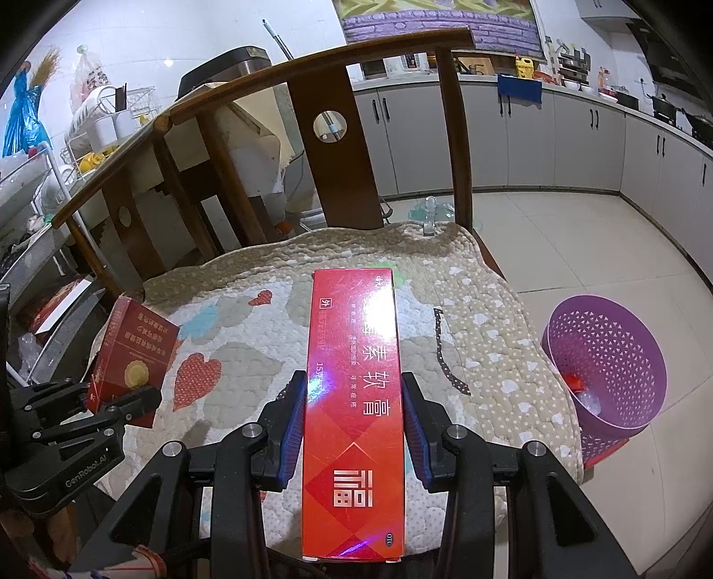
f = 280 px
Q1. In this photo, does point <379, 390> lie less than 20 cm from the point the shot was taken from? (Y/N)
A1. Y

Q2. What distance is point <125, 372> from the camera at, in cm?
A2. 13.8 cm

Q3. Could you estimate how much farther the wooden chair near <321, 112> is from the camera than the long bright-red carton near <354, 401>, in cm?
A3. 22.9 cm

Q4. Which is the more faraway one, the purple perforated basket near <575, 330> or the tiled floor near <579, 250>?
A4. the tiled floor

Q5. Depth check: which is nearer the camera, point <382, 282> or point <279, 78>?
A5. point <382, 282>

